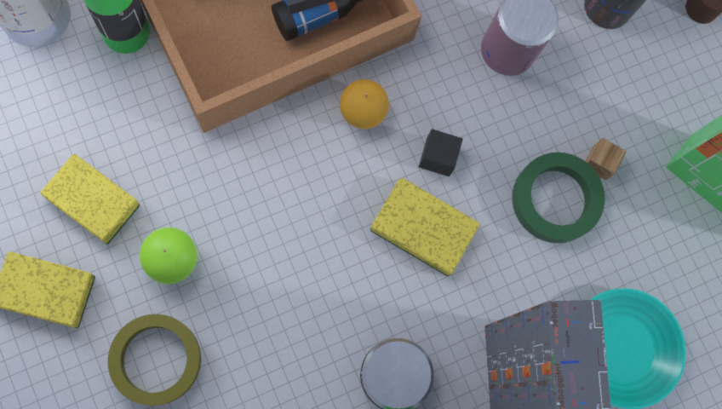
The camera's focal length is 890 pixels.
The distance between the lens and point (59,267) is 1.04 m.
The range from the camera to the can at pixel (518,35) is 1.06 m.
Relative to the camera, the cube at pixel (605,158) sits at a depth of 1.12 m.
Along the camera's viewing axis, point (376,40) is 1.10 m out.
From the can at pixel (518,35) to the sponge at pixel (425,227) it is 0.26 m.
Along the camera's viewing axis, the sponge at pixel (425,227) is 1.09 m out.
